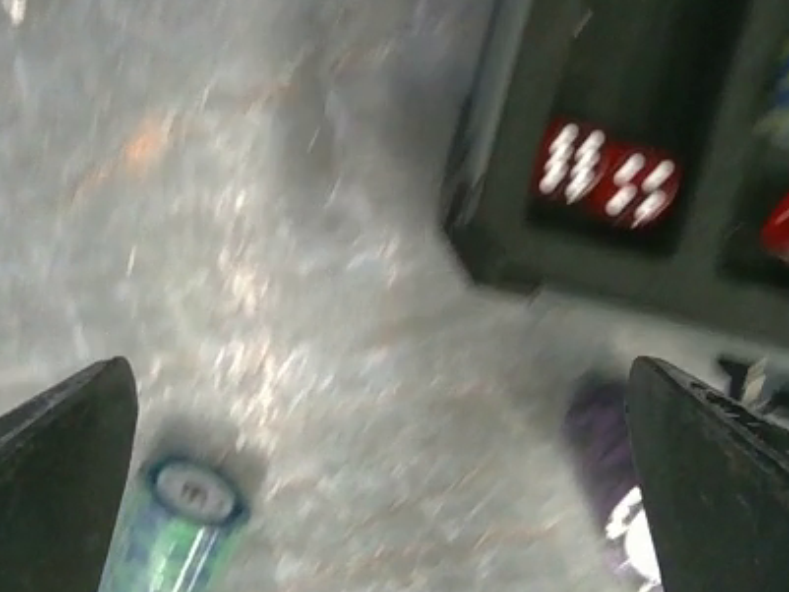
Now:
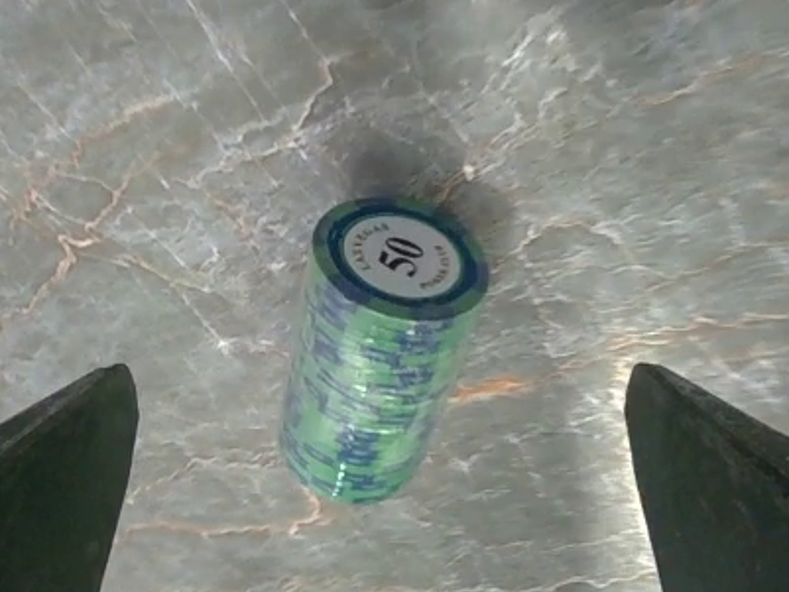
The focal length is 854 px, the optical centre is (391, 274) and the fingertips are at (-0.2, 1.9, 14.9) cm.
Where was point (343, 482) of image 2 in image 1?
out of view
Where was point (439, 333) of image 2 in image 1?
[220, 539]
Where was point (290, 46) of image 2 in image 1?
[134, 351]
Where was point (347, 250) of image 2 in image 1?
[160, 483]
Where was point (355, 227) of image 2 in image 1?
[165, 468]
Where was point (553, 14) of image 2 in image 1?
[304, 350]
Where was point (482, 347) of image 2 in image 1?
[231, 575]
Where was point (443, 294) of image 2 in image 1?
[223, 516]
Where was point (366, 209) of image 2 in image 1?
[172, 458]
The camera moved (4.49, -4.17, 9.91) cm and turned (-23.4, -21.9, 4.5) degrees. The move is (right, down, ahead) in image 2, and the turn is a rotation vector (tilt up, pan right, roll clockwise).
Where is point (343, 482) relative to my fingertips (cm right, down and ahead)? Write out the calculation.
In image 1: out of view, so can't triangulate
Depth: about 20.8 cm
Right of the camera = (x - centre x) * depth / focal length = (343 - 391) * 20.8 / 854 = -1.2 cm
Down from the camera = (y - centre y) * depth / focal length = (482 - 274) * 20.8 / 854 = 5.1 cm
Offset = (right, down, depth) - fingertips = (-1.2, 5.1, 20.8) - (-0.2, 1.9, 14.9) = (-1.0, 3.2, 5.9) cm
Between the fingers? no
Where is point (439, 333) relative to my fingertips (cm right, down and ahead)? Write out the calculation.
In image 1: (220, 539)
Lens distortion: small
Corrected for the turn = (220, 539) rotated by (23.4, 21.9, -4.5) degrees = (562, 177)
Shift in y = 177 - 333 = -156 px
Pixels from centre = 177 - 274 = -97 px
Depth = (focal length * move down - pixels from centre * move ahead) / shift = (854 * (-4.17) - (-97) * 9.91) / (-156) = (-3561.18 - (-961.27)) / (-156) = -2599.91 / (-156) = 16.7 cm
Right of the camera = (x - centre x) * depth / focal length = (439 - 391) * 16.7 / 854 = 0.9 cm
Down from the camera = (y - centre y) * depth / focal length = (333 - 274) * 16.7 / 854 = 1.2 cm
Offset = (right, down, depth) - fingertips = (0.9, 1.2, 16.7) - (-0.2, 1.9, 14.9) = (1.1, -0.7, 1.8) cm
Between the fingers? no
